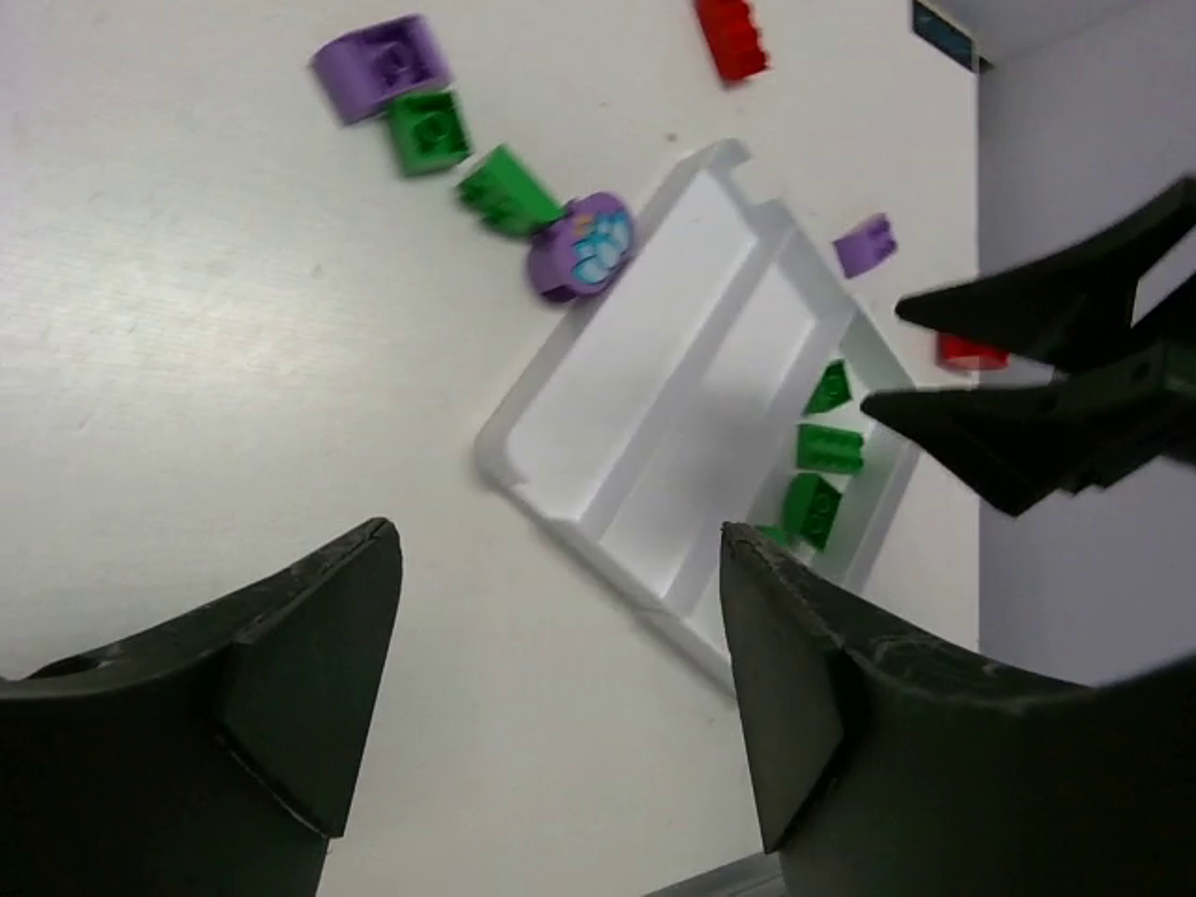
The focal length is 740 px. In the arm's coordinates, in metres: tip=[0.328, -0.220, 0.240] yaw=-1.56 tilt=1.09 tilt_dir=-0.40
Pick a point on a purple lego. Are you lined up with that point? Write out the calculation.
Purple lego: pixel (387, 60)
Where the gripper would land if it went straight down: (272, 519)
Error right in the picture ≈ 0.039 m
Error up in the picture ≈ 0.218 m
Picture right, in the arm's axes = (cos(yaw), sin(yaw)) = (cos(-1.56), sin(-1.56)) = (0.011, -1.000)
Picture up, in the arm's axes = (-sin(yaw), cos(yaw)) = (1.000, 0.011)
Move = error right × picture right + error up × picture up = 0.039 × (0.011, -1.000) + 0.218 × (1.000, 0.011) = (0.218, -0.037) m
Goal = tip + move = (0.328, -0.220) + (0.218, -0.037) = (0.546, -0.257) m
Length of the move = √(0.218² + (-0.037)²) = 0.221 m
Lined up (within 0.02 m)? 0.221 ≥ 0.02, so no
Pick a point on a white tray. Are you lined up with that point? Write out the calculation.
White tray: pixel (645, 430)
Where the gripper would land if it went straight down: (272, 519)
Error right in the picture ≈ 0.214 m
Error up in the picture ≈ 0.051 m
Picture right, in the arm's axes = (cos(yaw), sin(yaw)) = (cos(-1.56), sin(-1.56)) = (0.011, -1.000)
Picture up, in the arm's axes = (-sin(yaw), cos(yaw)) = (1.000, 0.011)
Move = error right × picture right + error up × picture up = 0.214 × (0.011, -1.000) + 0.051 × (1.000, 0.011) = (0.053, -0.213) m
Goal = tip + move = (0.328, -0.220) + (0.053, -0.213) = (0.381, -0.433) m
Length of the move = √(0.053² + (-0.213)²) = 0.219 m
Lined up (within 0.02 m)? 0.219 ≥ 0.02, so no
